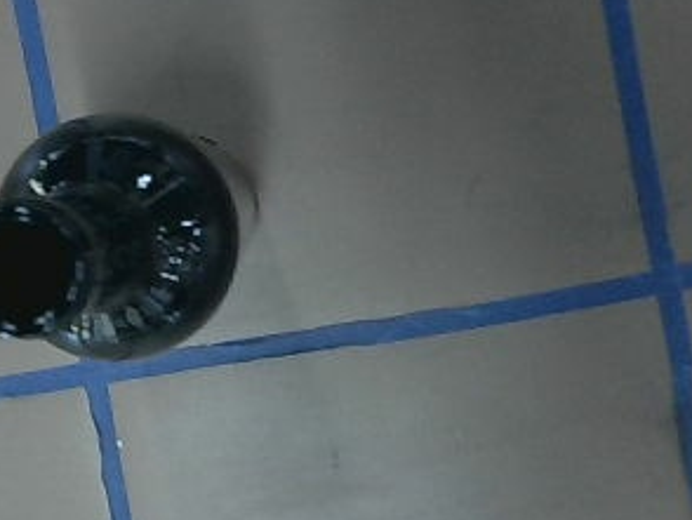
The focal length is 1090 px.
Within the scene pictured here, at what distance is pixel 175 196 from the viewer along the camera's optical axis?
295 mm

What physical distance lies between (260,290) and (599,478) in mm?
161

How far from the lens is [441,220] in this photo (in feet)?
1.507

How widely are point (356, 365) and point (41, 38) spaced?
0.192 meters

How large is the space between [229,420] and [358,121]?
5.43 inches

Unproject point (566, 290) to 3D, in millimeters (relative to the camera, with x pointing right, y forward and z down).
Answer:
(90, 464, 12)

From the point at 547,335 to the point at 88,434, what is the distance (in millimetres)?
198

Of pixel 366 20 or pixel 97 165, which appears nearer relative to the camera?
pixel 97 165

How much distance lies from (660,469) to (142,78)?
0.270 meters

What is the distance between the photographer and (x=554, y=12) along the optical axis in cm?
45.2

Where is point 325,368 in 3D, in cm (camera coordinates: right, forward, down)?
(-0.9, 46.4, 4.6)

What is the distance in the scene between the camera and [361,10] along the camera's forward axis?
0.450 m

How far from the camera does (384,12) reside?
450 millimetres

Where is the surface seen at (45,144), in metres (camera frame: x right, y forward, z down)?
(-0.083, 0.296, -0.032)

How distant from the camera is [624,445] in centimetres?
47.1

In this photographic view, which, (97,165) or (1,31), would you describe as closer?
(97,165)

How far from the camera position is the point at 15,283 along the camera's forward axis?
20.9 centimetres

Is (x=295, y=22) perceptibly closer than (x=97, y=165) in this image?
No

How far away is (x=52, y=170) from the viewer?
29.2 cm

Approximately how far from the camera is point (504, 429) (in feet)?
1.538

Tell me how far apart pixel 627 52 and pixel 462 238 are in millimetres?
100
